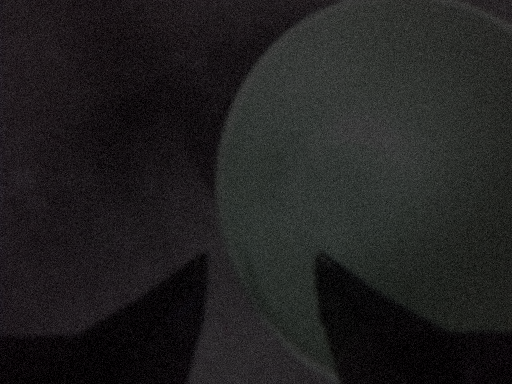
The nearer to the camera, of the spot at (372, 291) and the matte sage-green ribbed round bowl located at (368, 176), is the spot at (372, 291).
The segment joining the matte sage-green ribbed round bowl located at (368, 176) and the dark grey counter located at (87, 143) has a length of 18 cm.
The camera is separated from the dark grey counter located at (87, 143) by 23 cm.
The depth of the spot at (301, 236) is 21 cm.
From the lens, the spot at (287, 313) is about 16 cm away.
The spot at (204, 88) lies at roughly 24 cm from the camera.
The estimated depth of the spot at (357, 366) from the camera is 9 cm.
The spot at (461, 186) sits 21 cm from the camera.
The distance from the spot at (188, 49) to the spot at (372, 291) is 20 cm.
